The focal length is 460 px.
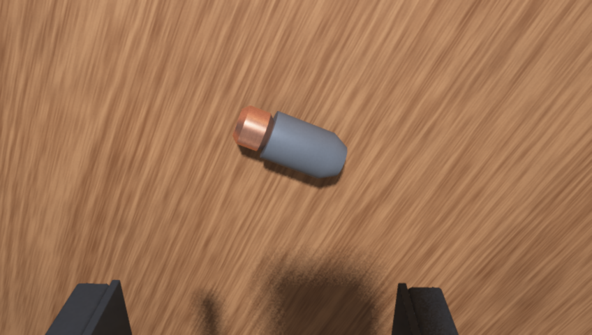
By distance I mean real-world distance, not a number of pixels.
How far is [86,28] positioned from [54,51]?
0.059ft

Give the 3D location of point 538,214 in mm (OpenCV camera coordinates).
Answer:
(117, 23, 222)

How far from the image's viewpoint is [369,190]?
21.7 cm

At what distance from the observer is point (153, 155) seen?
0.690 ft

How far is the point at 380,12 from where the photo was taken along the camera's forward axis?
0.579ft

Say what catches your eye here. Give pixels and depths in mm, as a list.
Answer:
- plug (290, 142): 183 mm

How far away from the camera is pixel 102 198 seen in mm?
223

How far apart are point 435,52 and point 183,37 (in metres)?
0.100

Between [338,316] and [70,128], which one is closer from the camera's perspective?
[70,128]

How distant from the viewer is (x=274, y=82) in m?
0.192

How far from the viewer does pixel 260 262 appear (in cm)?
24.1

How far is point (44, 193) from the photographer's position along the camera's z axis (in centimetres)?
22.2

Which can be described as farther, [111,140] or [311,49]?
[111,140]

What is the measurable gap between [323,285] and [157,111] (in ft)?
0.411

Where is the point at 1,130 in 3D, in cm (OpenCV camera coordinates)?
(-13.1, -1.7, 20.6)

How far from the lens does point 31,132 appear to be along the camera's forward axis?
20.6cm

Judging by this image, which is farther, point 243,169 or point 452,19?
point 243,169

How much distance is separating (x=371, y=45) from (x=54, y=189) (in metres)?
0.162
